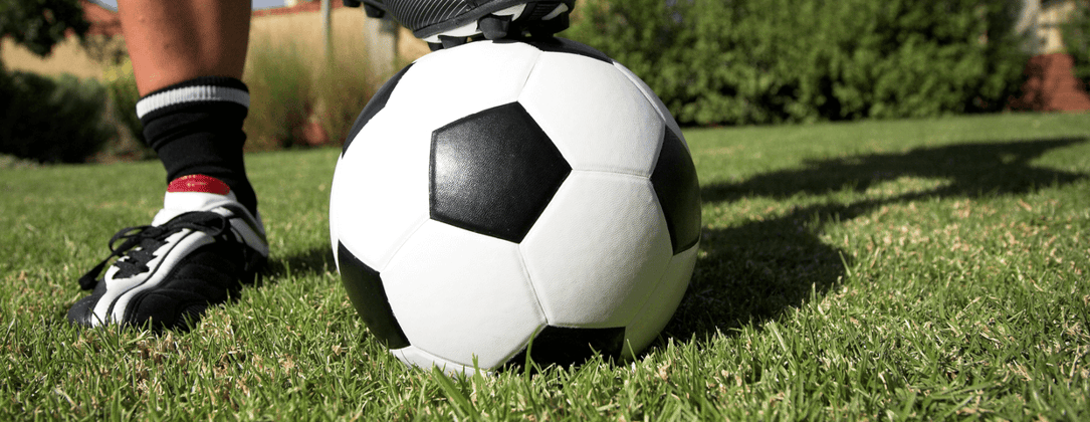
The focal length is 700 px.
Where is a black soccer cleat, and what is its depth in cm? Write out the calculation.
Position in the image: (177, 259)
Endpoints: (72, 323), (251, 214)
Size in the image = √((251 - 72)² + (323 - 214)²) = 210 px
Actual size ≈ 16.1 cm
Distance = focal length · actual size / size in the image = 700 · 16.1 / 210 = 53.7 cm
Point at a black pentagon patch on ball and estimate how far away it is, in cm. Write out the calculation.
Position in the image: (494, 173)
Endpoints: (431, 203), (553, 144)
Size in the image = √((553 - 431)² + (203 - 144)²) = 136 px
Actual size ≈ 7.4 cm
Distance = focal length · actual size / size in the image = 700 · 7.4 / 136 = 38.1 cm
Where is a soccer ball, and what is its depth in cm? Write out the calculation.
Position in the image: (515, 209)
Endpoints: (330, 219), (699, 200)
Size in the image = √((699 - 330)² + (219 - 200)²) = 369 px
Actual size ≈ 20.8 cm
Distance = focal length · actual size / size in the image = 700 · 20.8 / 369 = 39.5 cm
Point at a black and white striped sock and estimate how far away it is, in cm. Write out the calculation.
Position in the image: (201, 131)
Endpoints: (165, 87), (256, 209)
Size in the image = √((256 - 165)² + (209 - 87)²) = 152 px
Actual size ≈ 12.8 cm
Distance = focal length · actual size / size in the image = 700 · 12.8 / 152 = 58.9 cm
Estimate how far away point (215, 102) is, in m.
0.589
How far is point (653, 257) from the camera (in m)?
0.402
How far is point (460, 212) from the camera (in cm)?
38.1
